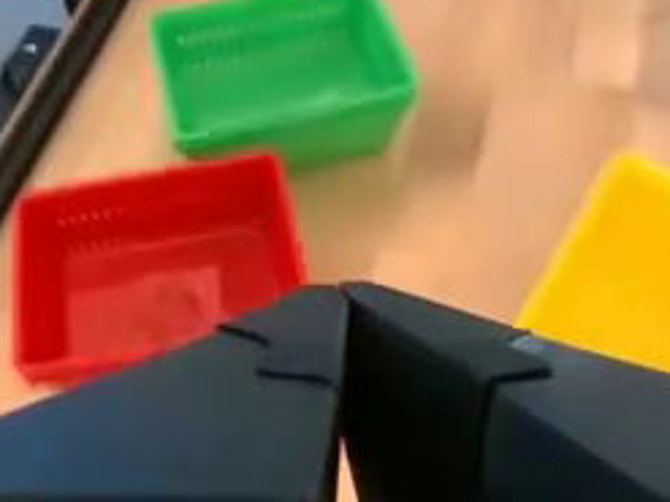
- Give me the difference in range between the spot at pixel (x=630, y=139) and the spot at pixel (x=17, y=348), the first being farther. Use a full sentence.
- Seen from the camera, the spot at pixel (x=630, y=139) lies further off than the spot at pixel (x=17, y=348) by about 16 cm.
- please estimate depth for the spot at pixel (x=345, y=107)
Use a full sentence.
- Seen from the camera, the spot at pixel (x=345, y=107) lies at a depth of 53 cm.
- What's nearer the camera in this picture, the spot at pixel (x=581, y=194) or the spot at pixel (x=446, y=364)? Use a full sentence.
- Comparing how far the spot at pixel (x=581, y=194) and the spot at pixel (x=446, y=364) are from the camera, the nearer is the spot at pixel (x=446, y=364).
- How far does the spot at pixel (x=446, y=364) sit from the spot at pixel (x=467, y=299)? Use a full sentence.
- The estimated distance from the spot at pixel (x=446, y=364) to the spot at pixel (x=467, y=299) is 47 cm.
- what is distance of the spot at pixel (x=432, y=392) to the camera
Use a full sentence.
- Judging by eye, the spot at pixel (x=432, y=392) is 8 cm from the camera.
